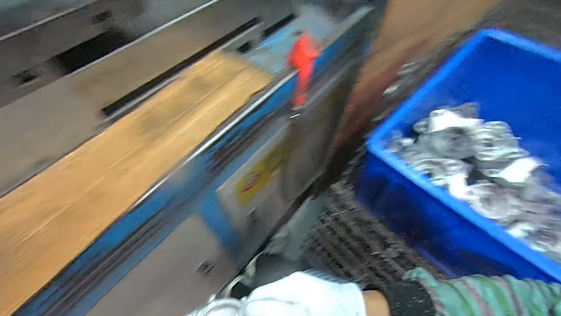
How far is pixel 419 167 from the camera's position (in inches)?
19.49

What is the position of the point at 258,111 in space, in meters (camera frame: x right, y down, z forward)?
(-0.038, -0.082, 0.433)

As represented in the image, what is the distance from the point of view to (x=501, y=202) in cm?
46.3

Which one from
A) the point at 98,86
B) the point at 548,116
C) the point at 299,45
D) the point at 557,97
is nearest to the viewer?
the point at 98,86

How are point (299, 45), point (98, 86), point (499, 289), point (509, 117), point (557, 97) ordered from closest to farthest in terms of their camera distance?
1. point (499, 289)
2. point (98, 86)
3. point (299, 45)
4. point (557, 97)
5. point (509, 117)

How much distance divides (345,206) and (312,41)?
43.8 centimetres

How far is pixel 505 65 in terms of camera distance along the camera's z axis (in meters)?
0.646

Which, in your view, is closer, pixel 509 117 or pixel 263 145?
pixel 263 145

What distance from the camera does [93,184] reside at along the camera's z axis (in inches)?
13.01

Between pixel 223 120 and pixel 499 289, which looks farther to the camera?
pixel 223 120

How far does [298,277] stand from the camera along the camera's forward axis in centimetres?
23.9

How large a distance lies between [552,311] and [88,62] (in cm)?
55.7

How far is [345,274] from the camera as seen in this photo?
76.1 centimetres

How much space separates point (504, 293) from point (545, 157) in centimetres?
79.5

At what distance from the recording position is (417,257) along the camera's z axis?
0.564 metres

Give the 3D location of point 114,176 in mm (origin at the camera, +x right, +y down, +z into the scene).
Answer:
(-230, 26, 340)

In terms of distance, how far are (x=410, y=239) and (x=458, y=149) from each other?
0.750 feet

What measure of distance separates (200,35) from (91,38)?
0.664ft

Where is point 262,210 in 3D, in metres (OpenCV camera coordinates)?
(-0.054, 0.153, 0.720)

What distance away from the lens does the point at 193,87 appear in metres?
0.430

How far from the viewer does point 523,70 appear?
2.016ft

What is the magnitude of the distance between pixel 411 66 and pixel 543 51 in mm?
417

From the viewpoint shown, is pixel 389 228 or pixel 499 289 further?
pixel 389 228
